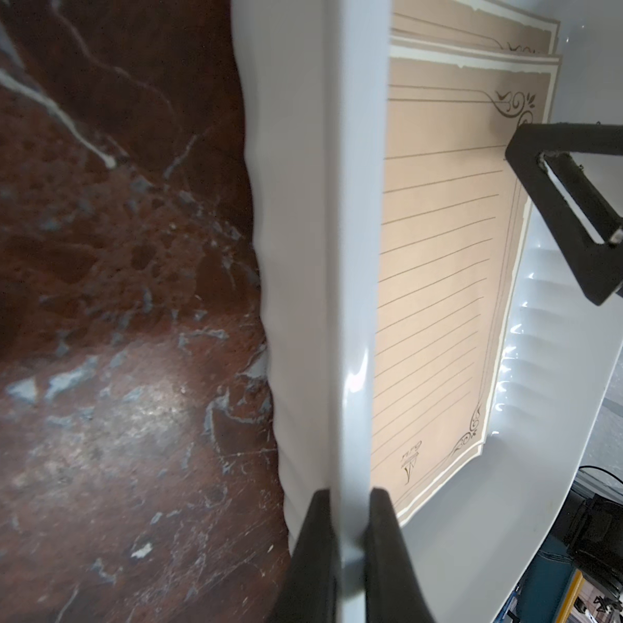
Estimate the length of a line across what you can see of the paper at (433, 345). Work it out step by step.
Physical size ≈ 25.4 cm
Edges: (410, 515), (475, 51)
Size in the image = sqrt((475 - 410)^2 + (515 - 51)^2) = 469 px
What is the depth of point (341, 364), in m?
0.06
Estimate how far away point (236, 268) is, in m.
0.12
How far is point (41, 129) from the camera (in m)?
0.08
